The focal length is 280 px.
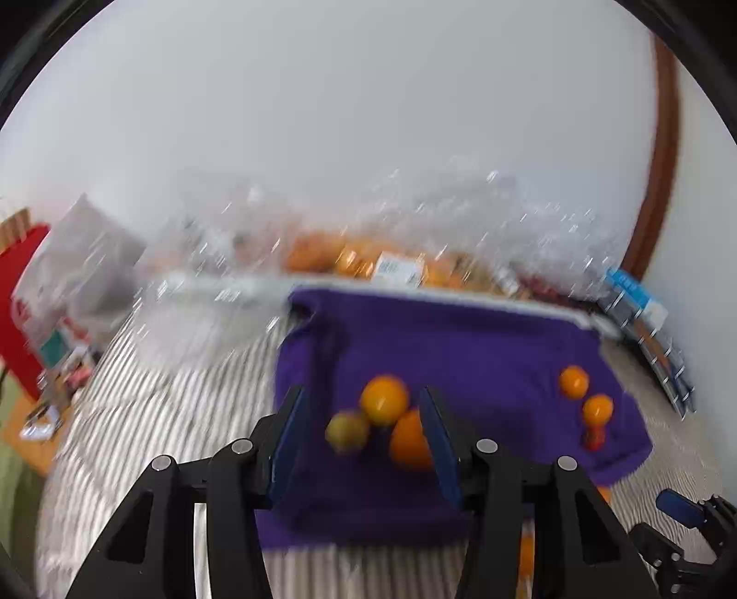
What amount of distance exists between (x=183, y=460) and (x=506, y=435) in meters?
0.25

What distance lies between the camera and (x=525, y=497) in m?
0.06

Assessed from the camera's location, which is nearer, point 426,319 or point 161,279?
point 161,279

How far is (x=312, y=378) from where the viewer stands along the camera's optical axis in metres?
0.19

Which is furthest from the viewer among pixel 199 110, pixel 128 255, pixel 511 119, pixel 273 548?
pixel 128 255

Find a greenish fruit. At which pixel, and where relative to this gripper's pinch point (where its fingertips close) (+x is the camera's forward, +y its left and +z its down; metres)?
(348, 431), offset (0.037, 0.009, 0.035)

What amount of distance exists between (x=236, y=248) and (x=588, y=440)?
37.0 cm

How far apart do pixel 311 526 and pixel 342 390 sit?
0.388ft

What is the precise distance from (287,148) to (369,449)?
14.72 inches

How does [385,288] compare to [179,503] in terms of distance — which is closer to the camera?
[179,503]

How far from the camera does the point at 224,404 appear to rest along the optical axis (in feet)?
0.64

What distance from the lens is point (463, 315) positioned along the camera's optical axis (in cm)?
28.5

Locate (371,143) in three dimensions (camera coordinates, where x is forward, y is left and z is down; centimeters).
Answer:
(33.6, -1.1, -24.4)

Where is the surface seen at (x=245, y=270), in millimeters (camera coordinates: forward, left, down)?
(237, 106, -45)

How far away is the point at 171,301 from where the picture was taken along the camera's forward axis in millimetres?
179

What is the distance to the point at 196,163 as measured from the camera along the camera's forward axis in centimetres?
31.7

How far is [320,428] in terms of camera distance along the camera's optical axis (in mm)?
180

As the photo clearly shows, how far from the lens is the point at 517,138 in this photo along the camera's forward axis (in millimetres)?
335

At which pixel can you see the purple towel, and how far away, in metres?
[460,341], 0.282 metres
